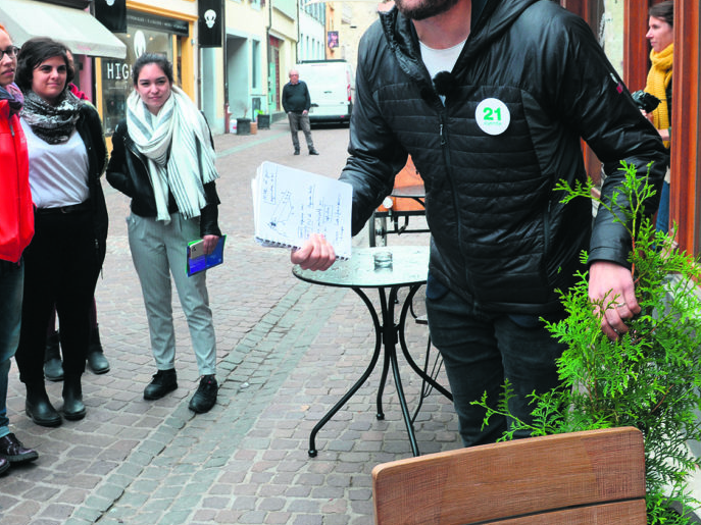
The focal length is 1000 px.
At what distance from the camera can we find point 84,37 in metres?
18.4

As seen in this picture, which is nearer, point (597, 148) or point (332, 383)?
point (597, 148)

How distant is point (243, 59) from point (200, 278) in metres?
28.6

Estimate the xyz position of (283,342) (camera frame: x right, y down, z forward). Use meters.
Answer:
(-0.43, 0.51, 6.47)

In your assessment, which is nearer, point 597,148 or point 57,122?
point 597,148

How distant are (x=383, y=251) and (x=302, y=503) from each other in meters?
1.26

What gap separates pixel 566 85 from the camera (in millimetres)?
2342

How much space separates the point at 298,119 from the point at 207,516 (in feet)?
59.6

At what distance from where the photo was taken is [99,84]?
1998cm

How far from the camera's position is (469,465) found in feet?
5.56

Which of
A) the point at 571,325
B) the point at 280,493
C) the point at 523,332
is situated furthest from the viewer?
the point at 280,493

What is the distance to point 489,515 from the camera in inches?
68.2

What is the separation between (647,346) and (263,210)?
3.04ft

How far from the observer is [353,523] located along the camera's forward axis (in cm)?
374

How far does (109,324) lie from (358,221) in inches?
182

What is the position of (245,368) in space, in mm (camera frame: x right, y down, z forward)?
(-613, 616, 5858)

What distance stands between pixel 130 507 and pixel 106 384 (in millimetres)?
1678

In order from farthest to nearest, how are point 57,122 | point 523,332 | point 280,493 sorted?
point 57,122 > point 280,493 > point 523,332

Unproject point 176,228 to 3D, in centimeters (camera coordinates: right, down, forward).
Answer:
(-90, -17, 515)

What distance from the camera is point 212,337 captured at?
5.22 m

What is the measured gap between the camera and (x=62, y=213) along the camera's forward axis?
4.91 meters

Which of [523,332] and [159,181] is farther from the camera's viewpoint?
[159,181]

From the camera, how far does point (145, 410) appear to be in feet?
16.7
